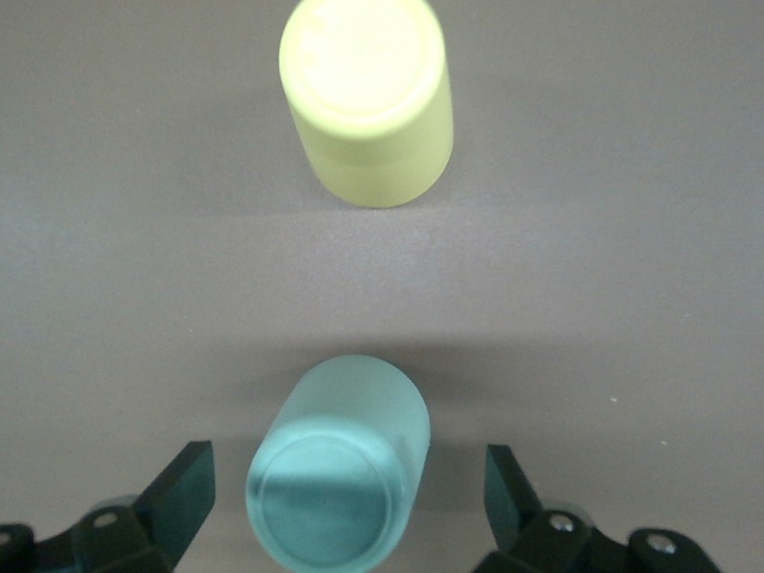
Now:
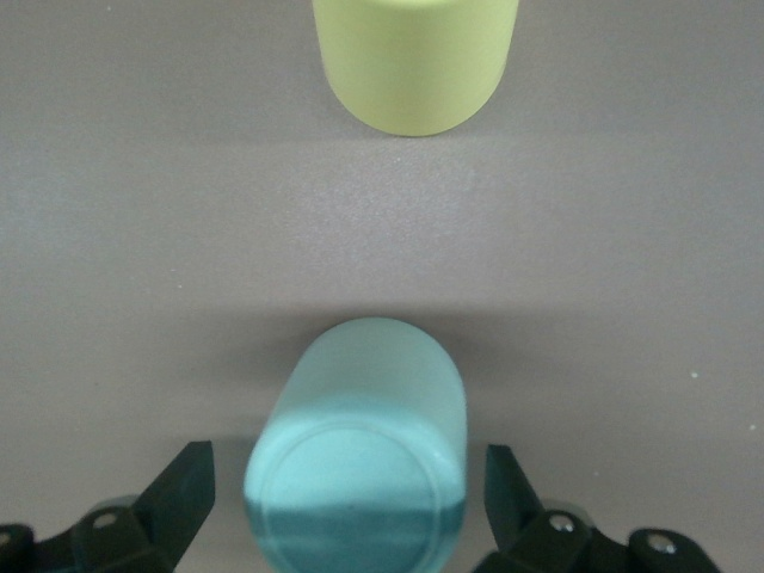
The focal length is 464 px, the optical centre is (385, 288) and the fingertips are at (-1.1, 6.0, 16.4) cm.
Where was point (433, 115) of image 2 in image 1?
[392, 193]
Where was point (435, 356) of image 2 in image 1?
[398, 386]
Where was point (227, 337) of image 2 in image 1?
[230, 371]
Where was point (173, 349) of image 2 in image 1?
[185, 381]
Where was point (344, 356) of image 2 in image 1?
[322, 388]
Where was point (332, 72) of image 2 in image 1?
[311, 160]
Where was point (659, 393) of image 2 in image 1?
[586, 415]
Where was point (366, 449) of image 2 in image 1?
[334, 457]
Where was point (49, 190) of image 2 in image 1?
[86, 253]
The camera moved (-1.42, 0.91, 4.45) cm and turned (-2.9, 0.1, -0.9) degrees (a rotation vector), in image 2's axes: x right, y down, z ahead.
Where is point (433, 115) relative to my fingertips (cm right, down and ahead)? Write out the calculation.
Same point in image 1: (392, 193)
Lens distortion: small
Corrected for the turn = (392, 193) rotated by (2.9, -0.1, 0.9) degrees = (393, 168)
Parallax in y = 168 - 115 = 53 px
Pixels from centre = 168 - 288 = -120 px
Depth = (focal length · move down - pixels from centre · move ahead) / parallax = (464 · 0.91 - (-120) · 4.45) / 53 = (422.24 - (-534)) / 53 = 956.24 / 53 = 18.0 cm
Right of the camera = (x - centre x) · depth / focal length = (433 - 385) · 18.0 / 464 = 1.9 cm
Down from the camera = (y - centre y) · depth / focal length = (115 - 288) · 18.0 / 464 = -6.7 cm
Offset = (right, down, depth) - fingertips = (1.9, -6.7, 18.0) - (-1.1, 6.0, 16.4) = (3.0, -12.7, 1.6) cm
If I closed now, would that point be between the fingertips? no
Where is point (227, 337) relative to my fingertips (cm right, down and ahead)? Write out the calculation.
Same point in image 1: (230, 371)
Lens distortion: small
Corrected for the turn = (230, 371) rotated by (2.9, -0.1, 0.9) degrees = (229, 345)
Parallax in y = 345 - 337 = 8 px, too small to triangulate
Depth by eye ≈ 19.6 cm
Right of the camera = (x - centre x) · depth / focal length = (227 - 385) · 19.6 / 464 = -6.7 cm
Down from the camera = (y - centre y) · depth / focal length = (337 - 288) · 19.6 / 464 = 2.1 cm
Offset = (right, down, depth) - fingertips = (-6.7, 2.1, 19.6) - (-1.1, 6.0, 16.4) = (-5.6, -3.9, 3.2) cm
If I closed now, would that point be between the fingertips? no
